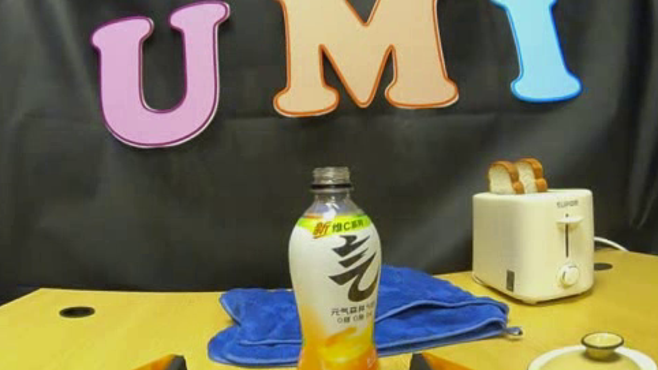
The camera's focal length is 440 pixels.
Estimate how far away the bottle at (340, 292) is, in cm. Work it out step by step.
Physical size ≈ 5.2 cm
Edge pixels: (294, 292), (376, 292)
Size in the image = 376 − 294 = 82 px
Distance = focal length × physical size / size in the image = 440 × 5.2 / 82 = 27.9 cm
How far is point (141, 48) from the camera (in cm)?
77.5
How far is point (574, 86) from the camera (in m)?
0.797
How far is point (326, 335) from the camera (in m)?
0.263
